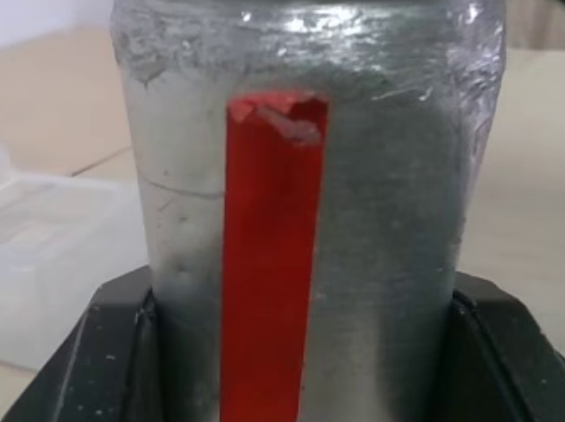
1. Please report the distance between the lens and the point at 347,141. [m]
0.064 meters
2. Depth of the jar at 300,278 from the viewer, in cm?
6.6 centimeters
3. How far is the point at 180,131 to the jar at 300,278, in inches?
0.8 inches
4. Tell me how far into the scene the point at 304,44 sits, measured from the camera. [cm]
6.2 centimeters
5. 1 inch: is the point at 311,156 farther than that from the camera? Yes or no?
yes
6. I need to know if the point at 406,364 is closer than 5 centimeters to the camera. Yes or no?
no
